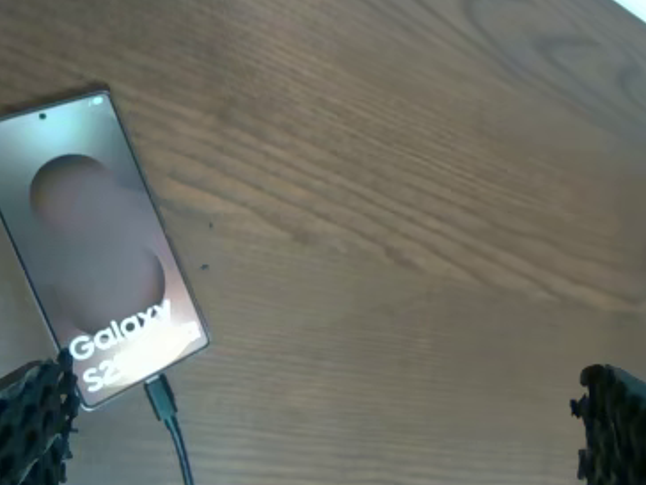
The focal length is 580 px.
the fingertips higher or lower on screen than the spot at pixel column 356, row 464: higher
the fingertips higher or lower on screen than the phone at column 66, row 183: lower
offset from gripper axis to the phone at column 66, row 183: left 0.151 metres, down 0.062 metres
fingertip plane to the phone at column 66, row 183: 0.214 metres
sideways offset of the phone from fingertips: left 0.151 metres
